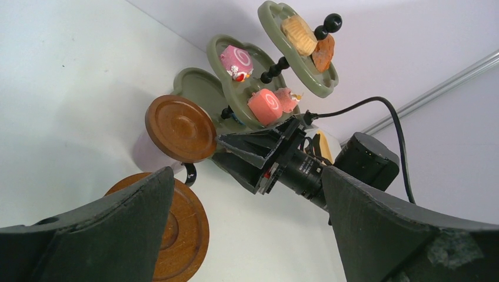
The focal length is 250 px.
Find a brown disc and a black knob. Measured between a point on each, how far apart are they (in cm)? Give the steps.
Brown disc: pixel (179, 124), depth ≈ 35.9 cm
Black knob: pixel (333, 22), depth ≈ 40.0 cm
Offset in the image plane ≈ 28.7 cm
Depth offset = 40.0 - 35.9 = 4.1 cm
Straight-line distance = √(offset in the image plane² + depth offset²) = √(28.7² + 4.1²) = 29.0 cm
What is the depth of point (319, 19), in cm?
65.4
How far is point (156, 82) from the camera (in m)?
0.510
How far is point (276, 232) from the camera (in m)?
0.517
